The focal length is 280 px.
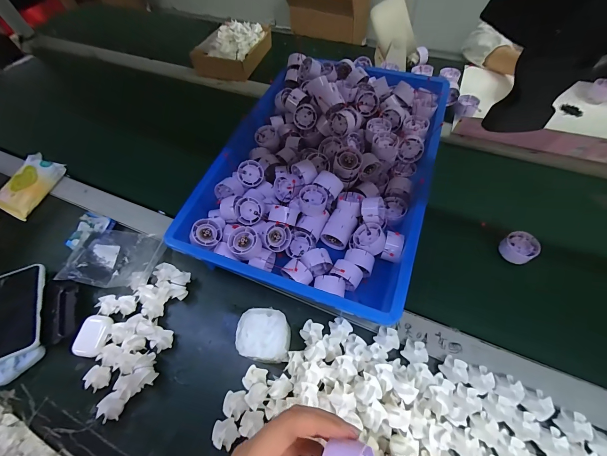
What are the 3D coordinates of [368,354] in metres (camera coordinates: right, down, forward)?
(0.088, 0.172, 0.382)

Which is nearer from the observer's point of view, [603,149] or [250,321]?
[250,321]

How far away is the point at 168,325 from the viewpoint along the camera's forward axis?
0.45m

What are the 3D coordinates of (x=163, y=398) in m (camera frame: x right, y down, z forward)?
(-0.198, 0.239, 0.393)

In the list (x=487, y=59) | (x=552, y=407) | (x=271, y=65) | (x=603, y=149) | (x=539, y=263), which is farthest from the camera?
(x=271, y=65)

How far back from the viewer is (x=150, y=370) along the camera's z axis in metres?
0.39

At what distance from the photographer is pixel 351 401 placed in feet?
1.08

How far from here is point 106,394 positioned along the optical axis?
1.267 ft

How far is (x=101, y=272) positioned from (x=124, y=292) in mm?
53

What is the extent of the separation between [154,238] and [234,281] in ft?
0.61

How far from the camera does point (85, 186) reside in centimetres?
60.9

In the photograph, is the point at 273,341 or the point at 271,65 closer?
the point at 273,341

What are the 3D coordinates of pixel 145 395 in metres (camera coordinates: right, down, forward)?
(-0.223, 0.236, 0.393)

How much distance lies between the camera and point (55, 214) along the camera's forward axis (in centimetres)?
57.8

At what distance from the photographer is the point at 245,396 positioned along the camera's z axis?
0.37 m

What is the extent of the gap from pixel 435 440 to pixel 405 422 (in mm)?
34

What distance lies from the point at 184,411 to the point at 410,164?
54.4 cm

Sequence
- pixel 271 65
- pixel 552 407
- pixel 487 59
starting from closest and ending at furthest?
1. pixel 552 407
2. pixel 487 59
3. pixel 271 65

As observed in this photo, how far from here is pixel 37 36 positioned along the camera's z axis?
1.02 m

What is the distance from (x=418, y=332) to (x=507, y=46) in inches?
29.99

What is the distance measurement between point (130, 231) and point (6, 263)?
0.23m

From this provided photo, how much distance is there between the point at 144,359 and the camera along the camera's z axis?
0.40 m
